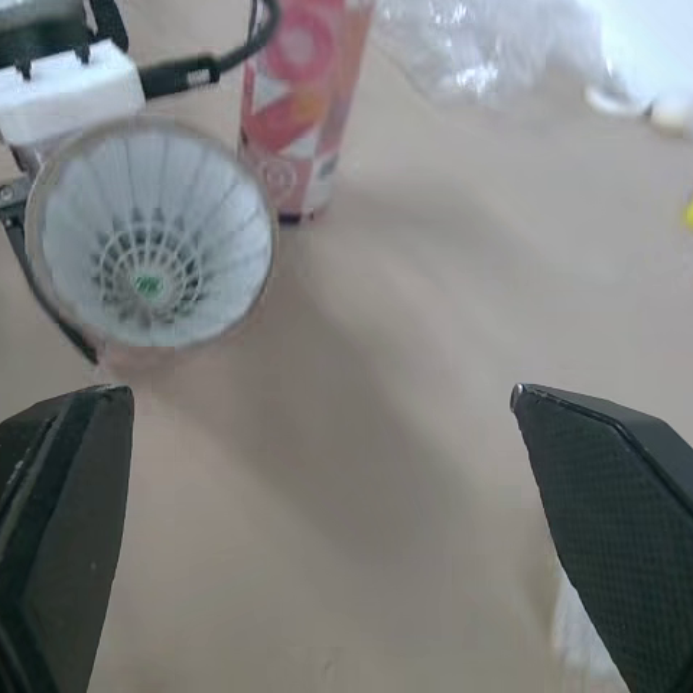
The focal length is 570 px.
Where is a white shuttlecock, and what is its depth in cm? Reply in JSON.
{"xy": [153, 230], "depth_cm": 17.7}
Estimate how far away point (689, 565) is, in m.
0.06
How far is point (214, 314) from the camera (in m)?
0.17
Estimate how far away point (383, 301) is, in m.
0.34
